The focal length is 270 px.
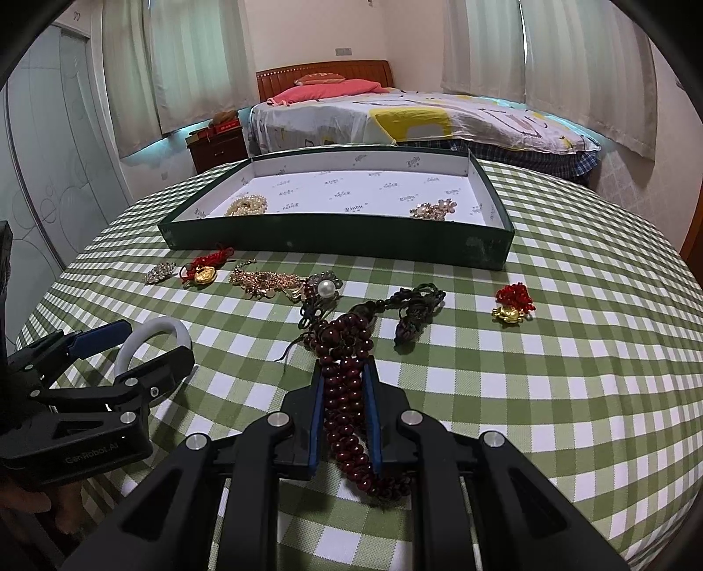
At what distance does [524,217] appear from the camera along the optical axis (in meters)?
0.230

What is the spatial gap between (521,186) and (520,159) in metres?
0.599

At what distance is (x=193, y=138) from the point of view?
1.590m

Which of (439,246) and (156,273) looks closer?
(439,246)

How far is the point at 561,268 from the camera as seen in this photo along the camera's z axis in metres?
0.170

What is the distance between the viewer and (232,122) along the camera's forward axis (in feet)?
5.476

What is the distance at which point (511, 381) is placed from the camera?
0.116 m

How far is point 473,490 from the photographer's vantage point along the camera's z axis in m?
0.056

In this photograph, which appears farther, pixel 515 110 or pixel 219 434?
pixel 515 110

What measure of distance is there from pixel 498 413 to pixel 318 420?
0.289 ft

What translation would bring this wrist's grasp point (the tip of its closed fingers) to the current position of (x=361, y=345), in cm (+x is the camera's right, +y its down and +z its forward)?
(0.7, -1.7, -1.1)

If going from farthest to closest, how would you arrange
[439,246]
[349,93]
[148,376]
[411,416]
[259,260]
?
1. [349,93]
2. [259,260]
3. [439,246]
4. [148,376]
5. [411,416]

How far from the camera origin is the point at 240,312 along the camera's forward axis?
174 millimetres

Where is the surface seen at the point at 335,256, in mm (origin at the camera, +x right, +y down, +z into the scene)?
(-5, -35, 206)

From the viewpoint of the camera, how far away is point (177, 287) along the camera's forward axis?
20.6 centimetres

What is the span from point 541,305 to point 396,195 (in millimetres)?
188

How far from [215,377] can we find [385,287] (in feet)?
0.394

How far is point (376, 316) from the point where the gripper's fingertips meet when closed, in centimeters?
4.5

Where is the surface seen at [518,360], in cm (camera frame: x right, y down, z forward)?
(9.7, 3.3, 12.3)

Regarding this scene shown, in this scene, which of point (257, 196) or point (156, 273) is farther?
point (257, 196)

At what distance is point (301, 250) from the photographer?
213 mm

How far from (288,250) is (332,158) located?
0.206 m

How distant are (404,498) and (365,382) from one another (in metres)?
0.053

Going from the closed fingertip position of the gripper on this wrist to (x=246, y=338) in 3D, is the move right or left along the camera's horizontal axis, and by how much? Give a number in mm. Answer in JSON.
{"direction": "left", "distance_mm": 60}

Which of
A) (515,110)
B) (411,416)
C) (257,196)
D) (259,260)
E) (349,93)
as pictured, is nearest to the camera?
(411,416)

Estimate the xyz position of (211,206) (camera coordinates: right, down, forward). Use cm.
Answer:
(-17.2, -12.6, 31.0)

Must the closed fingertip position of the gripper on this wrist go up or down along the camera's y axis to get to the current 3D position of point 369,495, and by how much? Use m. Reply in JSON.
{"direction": "down", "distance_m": 0.042}
